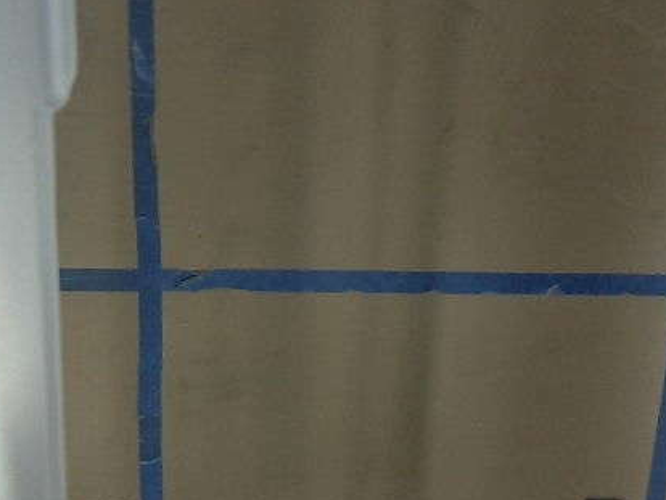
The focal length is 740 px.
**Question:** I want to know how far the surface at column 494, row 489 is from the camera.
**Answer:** roughly 35.4 centimetres

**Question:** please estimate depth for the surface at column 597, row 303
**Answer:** roughly 33.8 centimetres

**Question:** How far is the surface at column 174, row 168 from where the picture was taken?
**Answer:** roughly 30.4 centimetres

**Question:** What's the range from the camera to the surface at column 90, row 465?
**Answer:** roughly 32.9 centimetres

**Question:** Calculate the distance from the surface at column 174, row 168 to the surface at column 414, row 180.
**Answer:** roughly 10.1 centimetres

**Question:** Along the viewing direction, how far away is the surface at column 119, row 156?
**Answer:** roughly 30.1 centimetres

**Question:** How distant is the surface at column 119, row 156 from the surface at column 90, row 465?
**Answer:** roughly 14.0 centimetres

